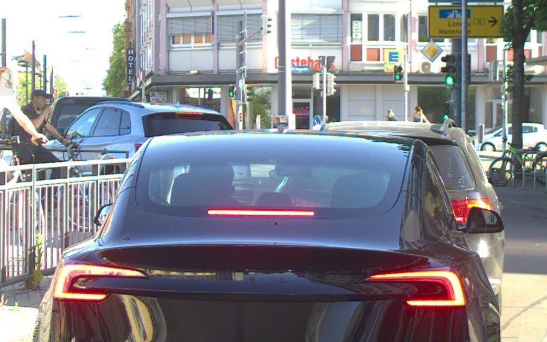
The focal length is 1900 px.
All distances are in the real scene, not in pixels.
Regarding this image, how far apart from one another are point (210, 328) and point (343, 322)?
48 cm

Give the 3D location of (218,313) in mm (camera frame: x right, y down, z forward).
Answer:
(-197, 507, 6846)

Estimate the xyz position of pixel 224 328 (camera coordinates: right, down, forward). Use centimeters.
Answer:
(-18, 57, 691)

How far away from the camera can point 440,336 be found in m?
6.90

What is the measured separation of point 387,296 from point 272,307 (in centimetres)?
44

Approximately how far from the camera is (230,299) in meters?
6.84

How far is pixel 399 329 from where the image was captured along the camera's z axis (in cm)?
689

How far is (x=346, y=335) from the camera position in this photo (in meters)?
6.88

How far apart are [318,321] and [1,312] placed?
651 centimetres

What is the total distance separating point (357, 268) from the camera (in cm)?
691

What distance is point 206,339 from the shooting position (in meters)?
6.90

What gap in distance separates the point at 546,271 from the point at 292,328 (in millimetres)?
11765

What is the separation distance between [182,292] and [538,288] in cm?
999

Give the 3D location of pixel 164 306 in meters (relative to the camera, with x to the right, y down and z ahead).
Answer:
(-0.39, 0.49, 6.89)

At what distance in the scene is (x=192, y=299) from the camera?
6965mm

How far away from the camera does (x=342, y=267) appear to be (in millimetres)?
6844

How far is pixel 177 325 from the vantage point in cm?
691

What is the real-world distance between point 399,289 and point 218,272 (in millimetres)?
672
